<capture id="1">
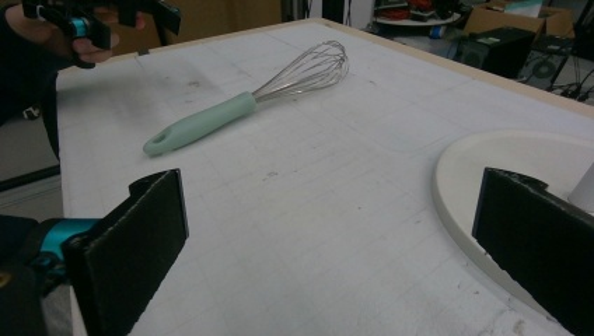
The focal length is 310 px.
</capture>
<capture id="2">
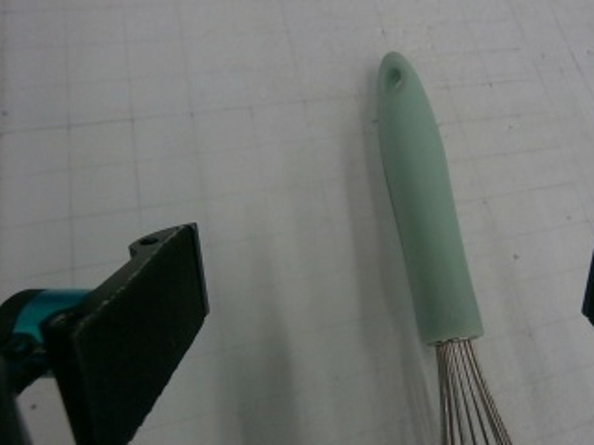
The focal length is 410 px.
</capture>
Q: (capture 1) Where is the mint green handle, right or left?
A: left
